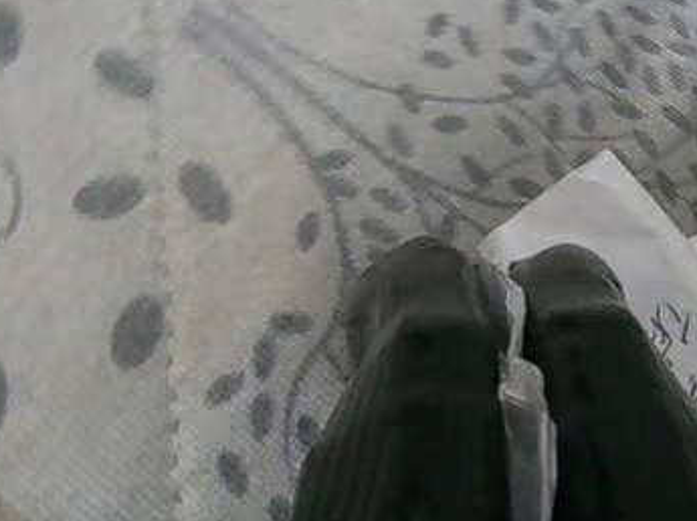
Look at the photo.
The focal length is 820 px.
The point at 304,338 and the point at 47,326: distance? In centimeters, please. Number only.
2.7
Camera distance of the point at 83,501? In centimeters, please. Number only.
8.5
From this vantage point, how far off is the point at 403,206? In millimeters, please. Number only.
104
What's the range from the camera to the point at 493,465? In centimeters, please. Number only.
6.3
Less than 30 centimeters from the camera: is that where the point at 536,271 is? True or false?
True.
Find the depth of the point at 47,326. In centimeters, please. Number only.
9.1
